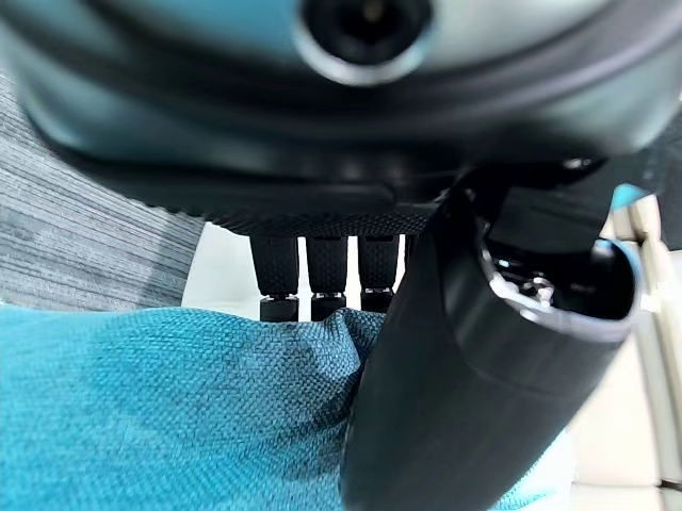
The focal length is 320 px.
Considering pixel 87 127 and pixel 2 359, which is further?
pixel 2 359

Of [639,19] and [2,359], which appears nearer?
[639,19]

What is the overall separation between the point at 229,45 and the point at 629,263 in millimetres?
88

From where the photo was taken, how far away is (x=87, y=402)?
3.70 inches

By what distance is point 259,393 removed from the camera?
94 mm

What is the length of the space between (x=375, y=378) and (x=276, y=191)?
2.28 inches

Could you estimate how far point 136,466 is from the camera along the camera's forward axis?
0.299ft

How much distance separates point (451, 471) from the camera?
84 mm

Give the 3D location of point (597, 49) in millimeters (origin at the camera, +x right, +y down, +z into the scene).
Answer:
(35, -32, 46)

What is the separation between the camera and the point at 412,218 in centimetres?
8.7

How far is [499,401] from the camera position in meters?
0.072

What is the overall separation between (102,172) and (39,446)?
8.0cm

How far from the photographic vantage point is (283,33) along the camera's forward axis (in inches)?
1.83

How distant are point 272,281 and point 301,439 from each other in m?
0.053

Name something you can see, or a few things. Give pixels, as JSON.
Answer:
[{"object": "cushion", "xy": [160, 405]}]

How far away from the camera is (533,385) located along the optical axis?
69 millimetres

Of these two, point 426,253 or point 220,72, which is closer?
point 220,72

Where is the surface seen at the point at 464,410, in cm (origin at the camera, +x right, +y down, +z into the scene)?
(2.5, 3.3, 7.6)
